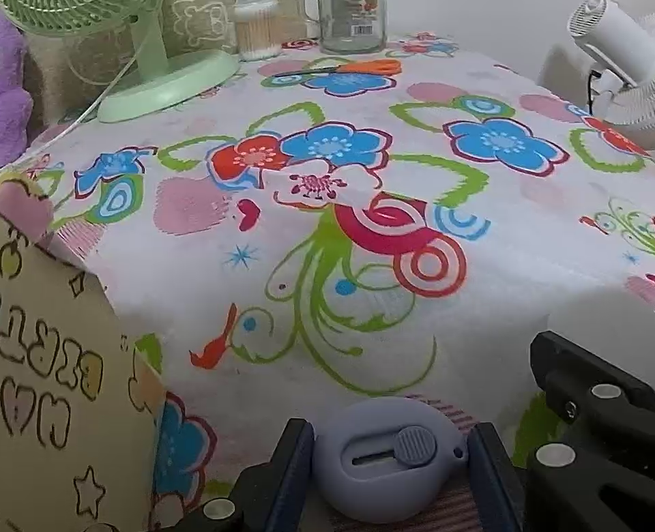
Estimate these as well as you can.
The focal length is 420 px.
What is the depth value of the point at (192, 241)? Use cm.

21 centimetres

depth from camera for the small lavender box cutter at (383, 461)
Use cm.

11 centimetres

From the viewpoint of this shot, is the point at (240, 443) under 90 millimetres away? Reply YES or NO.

NO

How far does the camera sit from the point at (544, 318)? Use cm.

15 centimetres

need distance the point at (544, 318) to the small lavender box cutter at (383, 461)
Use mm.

87 millimetres

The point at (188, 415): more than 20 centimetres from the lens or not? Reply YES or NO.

NO

